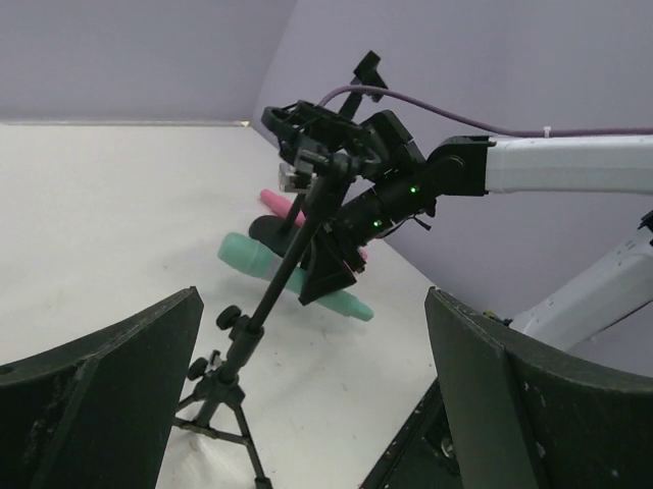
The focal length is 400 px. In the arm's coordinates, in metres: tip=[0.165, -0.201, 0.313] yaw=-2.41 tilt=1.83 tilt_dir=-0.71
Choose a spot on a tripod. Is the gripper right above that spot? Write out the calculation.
Tripod: pixel (240, 351)
Going straight down, the gripper lands: below the image
Gap right in the image ≈ 0.005 m
Gap up in the image ≈ 0.099 m
Image right, in the arm's axes = (cos(yaw), sin(yaw)) = (cos(-2.41), sin(-2.41)) = (-0.744, -0.668)
Image up, in the arm's axes = (-sin(yaw), cos(yaw)) = (0.668, -0.744)
Move = gap right × image right + gap up × image up = 0.005 × (-0.744, -0.668) + 0.099 × (0.668, -0.744) = (0.062, -0.077) m
New position = tip + move = (0.165, -0.201) + (0.062, -0.077) = (0.227, -0.278) m
Length of the move = √(0.062² + (-0.077)²) = 0.099 m
Lined up (within 0.02 m)? 0.099 ≥ 0.02, so no
